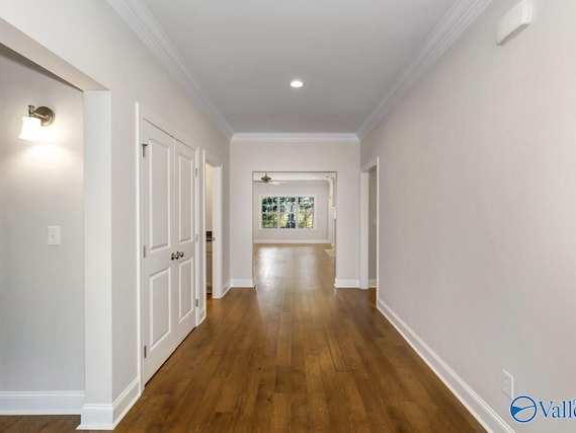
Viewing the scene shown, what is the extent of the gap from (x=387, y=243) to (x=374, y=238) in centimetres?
167

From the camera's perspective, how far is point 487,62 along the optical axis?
6.54ft

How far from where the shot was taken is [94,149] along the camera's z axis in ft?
6.51

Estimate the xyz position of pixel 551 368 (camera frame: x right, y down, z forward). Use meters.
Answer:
(1.20, 0.69, 1.50)

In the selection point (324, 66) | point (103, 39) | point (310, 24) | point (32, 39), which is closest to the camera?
point (32, 39)

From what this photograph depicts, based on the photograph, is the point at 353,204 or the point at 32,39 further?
the point at 353,204

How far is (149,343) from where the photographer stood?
2.57m

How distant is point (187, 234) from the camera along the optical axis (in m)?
3.48

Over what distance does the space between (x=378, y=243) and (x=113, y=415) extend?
347 centimetres

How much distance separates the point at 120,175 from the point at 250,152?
3723 mm

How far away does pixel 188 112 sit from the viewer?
3.50 meters

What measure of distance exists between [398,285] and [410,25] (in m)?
2.53

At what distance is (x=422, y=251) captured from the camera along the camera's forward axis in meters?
3.00

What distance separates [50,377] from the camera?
2.17 meters

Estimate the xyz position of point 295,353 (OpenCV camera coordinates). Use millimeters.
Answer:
(66, 1263, 3068)

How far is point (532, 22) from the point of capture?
1.60m

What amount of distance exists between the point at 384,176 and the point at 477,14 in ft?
7.39

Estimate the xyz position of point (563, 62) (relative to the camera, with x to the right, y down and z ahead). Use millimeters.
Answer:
(1189, -664, 1425)

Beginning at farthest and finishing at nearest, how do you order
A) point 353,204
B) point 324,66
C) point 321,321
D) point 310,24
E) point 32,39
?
point 353,204, point 321,321, point 324,66, point 310,24, point 32,39

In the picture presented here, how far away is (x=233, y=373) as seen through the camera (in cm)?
269

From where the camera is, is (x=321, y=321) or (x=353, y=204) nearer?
(x=321, y=321)

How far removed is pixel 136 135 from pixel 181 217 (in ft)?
3.70

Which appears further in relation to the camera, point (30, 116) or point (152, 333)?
point (152, 333)
